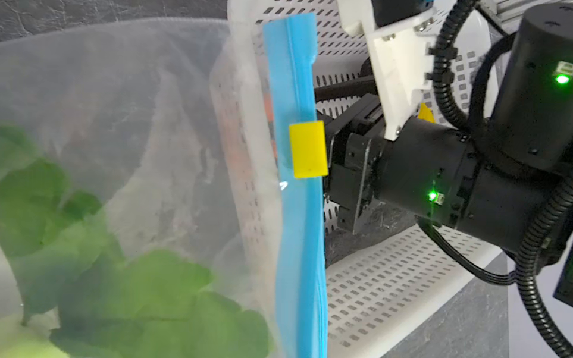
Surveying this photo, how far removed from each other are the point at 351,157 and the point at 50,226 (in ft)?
0.570

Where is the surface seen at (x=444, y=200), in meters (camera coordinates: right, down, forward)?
(0.093, 0.012, 0.230)

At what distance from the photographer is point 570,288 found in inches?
7.77

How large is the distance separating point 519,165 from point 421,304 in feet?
0.566

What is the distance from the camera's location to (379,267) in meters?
0.402

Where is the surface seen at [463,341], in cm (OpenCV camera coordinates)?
(26.9, 22.9, 58.7)

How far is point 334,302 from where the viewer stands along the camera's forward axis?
1.127ft

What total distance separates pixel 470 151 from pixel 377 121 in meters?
0.056

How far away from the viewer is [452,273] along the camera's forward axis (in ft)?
1.261

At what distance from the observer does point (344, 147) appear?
0.237 m

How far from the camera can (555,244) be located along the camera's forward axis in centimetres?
21.0

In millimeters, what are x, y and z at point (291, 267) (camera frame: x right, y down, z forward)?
(2, 21, 99)

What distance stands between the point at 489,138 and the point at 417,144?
0.039 meters

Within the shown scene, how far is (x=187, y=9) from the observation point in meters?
0.332

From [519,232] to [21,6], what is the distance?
0.320 m

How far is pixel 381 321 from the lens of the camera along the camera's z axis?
1.050 ft

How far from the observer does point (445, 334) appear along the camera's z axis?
0.553 metres
